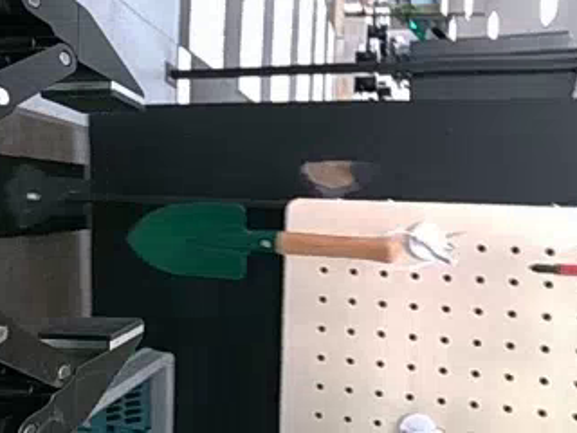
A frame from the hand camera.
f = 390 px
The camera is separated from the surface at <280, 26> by 377 cm.
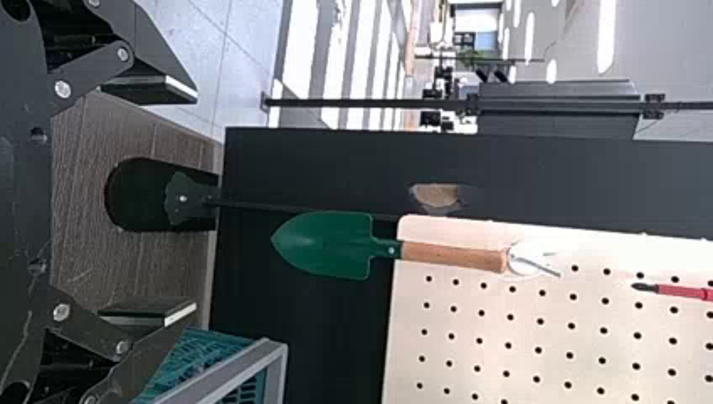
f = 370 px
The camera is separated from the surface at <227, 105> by 180 cm.
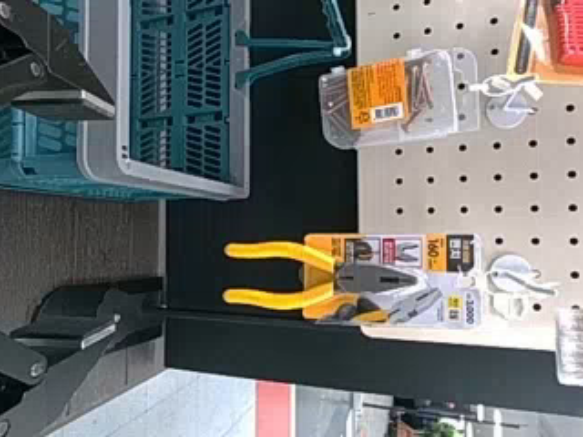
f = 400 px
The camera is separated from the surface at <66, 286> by 37 cm.
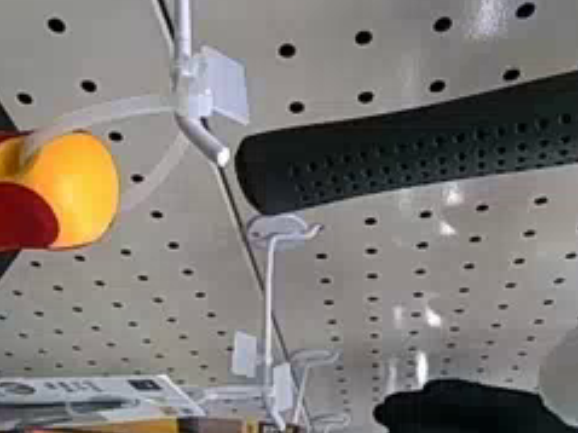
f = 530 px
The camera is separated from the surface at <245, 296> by 35 cm.
